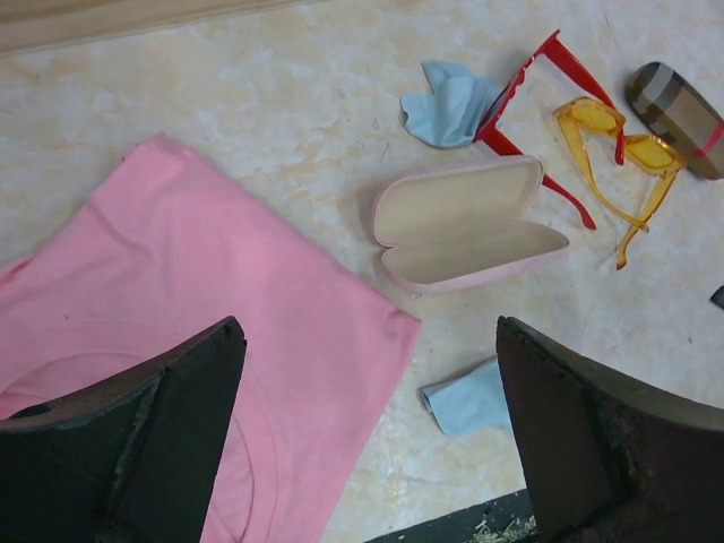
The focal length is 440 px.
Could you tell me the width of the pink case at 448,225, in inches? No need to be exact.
4 in.
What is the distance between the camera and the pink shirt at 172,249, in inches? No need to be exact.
10 in.
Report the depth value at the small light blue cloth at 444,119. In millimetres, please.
380 mm.
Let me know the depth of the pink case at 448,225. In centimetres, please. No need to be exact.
37 cm.
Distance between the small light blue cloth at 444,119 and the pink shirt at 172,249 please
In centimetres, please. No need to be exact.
25 cm.
